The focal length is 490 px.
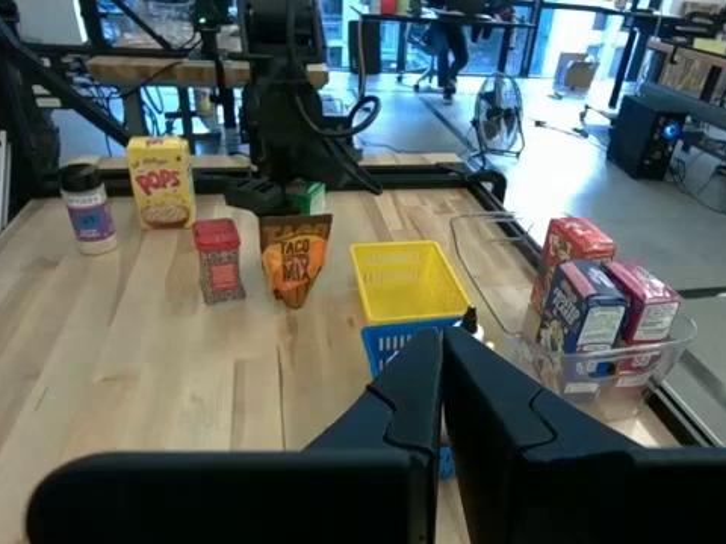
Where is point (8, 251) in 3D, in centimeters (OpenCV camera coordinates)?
(-45.5, -2.6, 67.2)

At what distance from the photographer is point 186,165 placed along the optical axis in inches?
27.43

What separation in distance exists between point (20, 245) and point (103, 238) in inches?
4.58

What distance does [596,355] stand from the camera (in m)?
0.42

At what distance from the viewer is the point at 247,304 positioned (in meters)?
0.59

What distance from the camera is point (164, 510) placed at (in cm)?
3.7

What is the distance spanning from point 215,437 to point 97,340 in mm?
191

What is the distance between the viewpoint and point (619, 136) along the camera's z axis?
125.89 inches

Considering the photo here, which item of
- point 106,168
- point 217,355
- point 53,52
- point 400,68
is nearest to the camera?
point 217,355

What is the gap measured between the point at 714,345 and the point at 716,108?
1753mm

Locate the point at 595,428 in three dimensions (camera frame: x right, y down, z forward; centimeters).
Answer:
(3.0, 2.0, 6.2)

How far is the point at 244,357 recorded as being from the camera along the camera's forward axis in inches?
20.49

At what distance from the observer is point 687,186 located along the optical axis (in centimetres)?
305.8

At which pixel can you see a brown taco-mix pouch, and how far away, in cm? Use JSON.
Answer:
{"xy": [297, 257], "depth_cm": 56.8}

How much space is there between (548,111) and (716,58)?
64.30 inches

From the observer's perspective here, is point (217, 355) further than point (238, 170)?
No

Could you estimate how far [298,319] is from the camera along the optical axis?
576mm

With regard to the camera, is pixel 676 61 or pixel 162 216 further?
pixel 676 61
